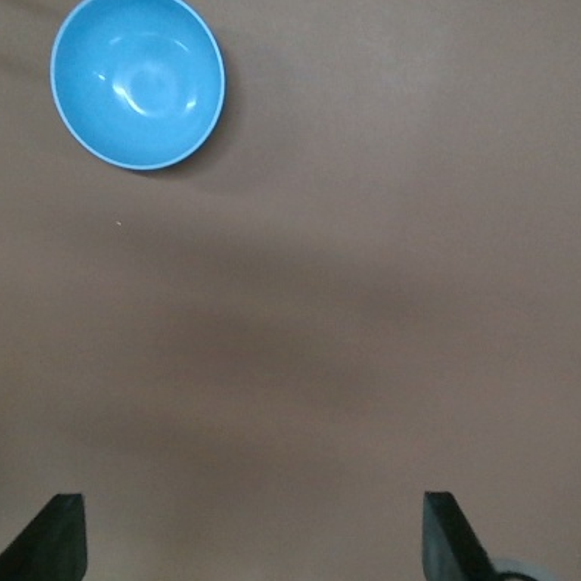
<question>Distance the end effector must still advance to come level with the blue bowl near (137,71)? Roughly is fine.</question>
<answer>0.33 m</answer>
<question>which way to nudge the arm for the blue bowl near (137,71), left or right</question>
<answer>left</answer>
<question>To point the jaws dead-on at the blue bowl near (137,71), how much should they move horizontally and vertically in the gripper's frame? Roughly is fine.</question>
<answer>left by 0.12 m, up by 0.21 m</answer>
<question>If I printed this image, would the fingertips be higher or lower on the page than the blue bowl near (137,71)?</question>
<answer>lower</answer>
